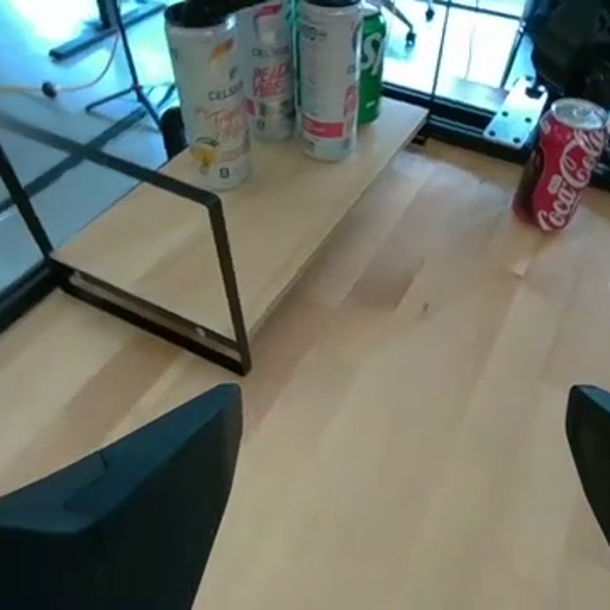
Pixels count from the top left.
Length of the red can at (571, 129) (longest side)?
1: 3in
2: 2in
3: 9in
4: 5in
4
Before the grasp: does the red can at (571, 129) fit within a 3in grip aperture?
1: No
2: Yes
2
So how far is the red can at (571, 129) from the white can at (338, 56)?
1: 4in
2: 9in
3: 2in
2
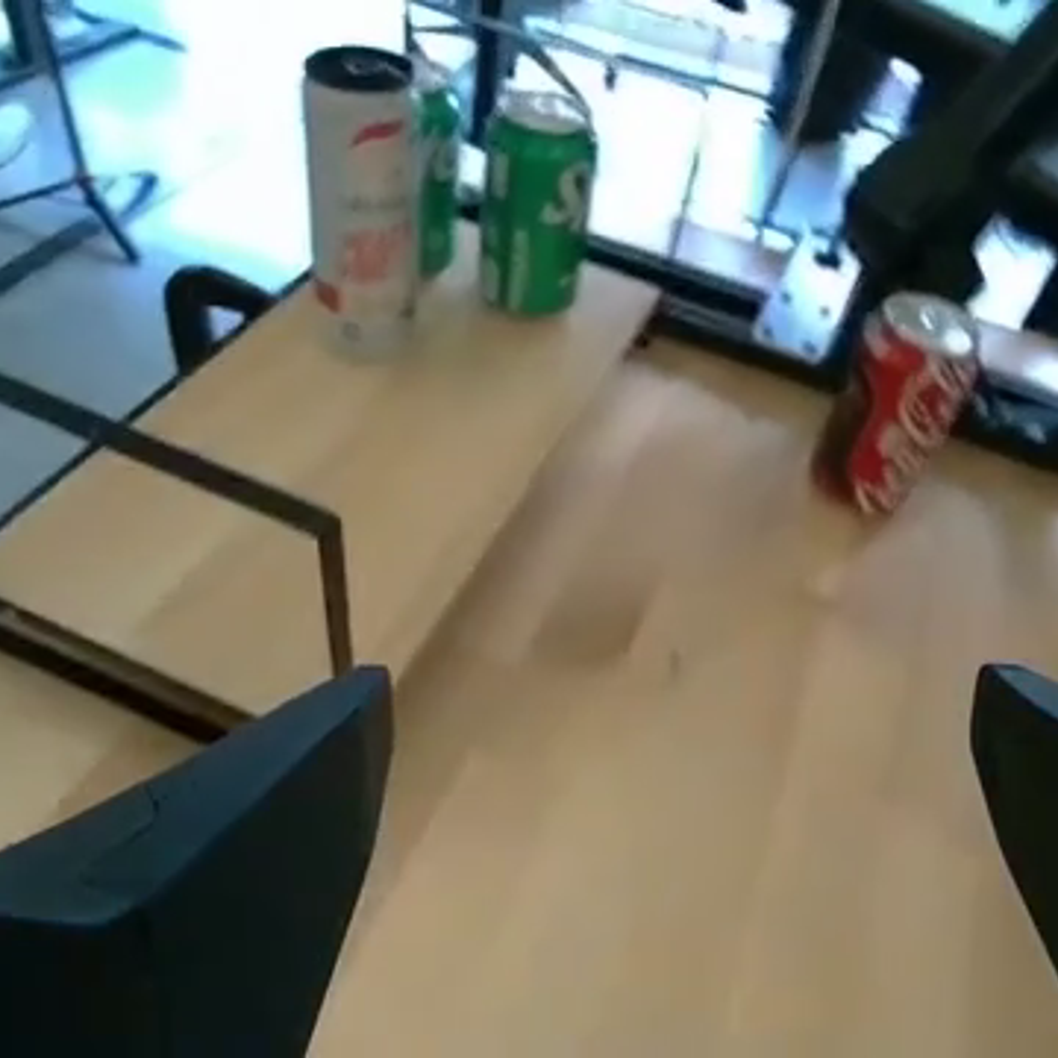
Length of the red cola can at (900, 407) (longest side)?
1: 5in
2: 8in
1
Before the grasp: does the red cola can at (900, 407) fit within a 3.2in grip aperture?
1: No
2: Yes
2
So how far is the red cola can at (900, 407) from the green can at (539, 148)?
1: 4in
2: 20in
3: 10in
3
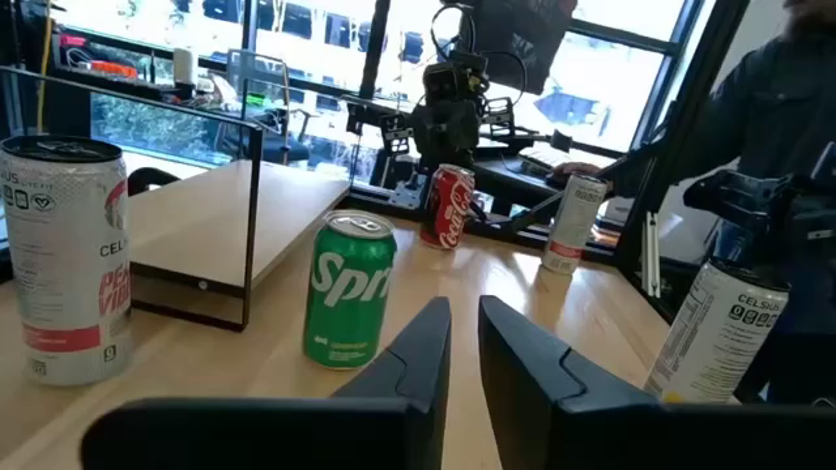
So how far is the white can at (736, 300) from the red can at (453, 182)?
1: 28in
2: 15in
2
